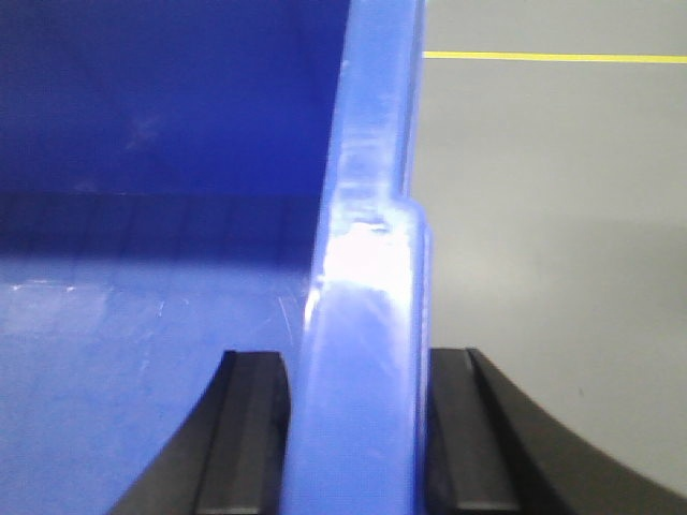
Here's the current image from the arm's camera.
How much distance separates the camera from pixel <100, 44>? 231 millimetres
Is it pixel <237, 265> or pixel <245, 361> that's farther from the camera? pixel <237, 265>
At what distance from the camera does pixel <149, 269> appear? 299 millimetres
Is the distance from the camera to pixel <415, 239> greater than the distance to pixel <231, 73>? no
